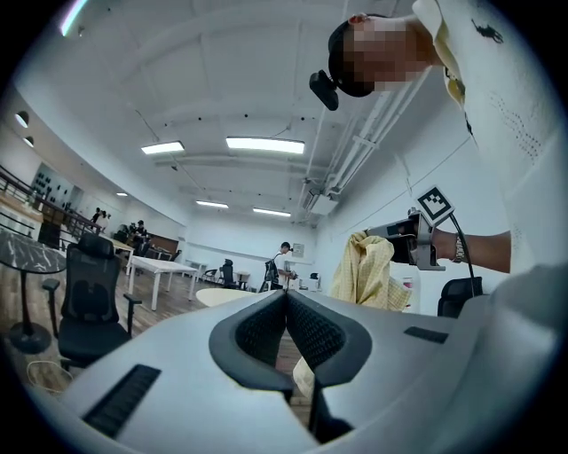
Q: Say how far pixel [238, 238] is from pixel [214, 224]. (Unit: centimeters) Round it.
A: 142 centimeters
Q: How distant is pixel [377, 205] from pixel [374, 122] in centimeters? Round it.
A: 131 centimeters
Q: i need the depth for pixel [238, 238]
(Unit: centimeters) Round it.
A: 594 centimeters
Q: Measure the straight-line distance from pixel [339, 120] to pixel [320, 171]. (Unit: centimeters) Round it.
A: 142 centimeters
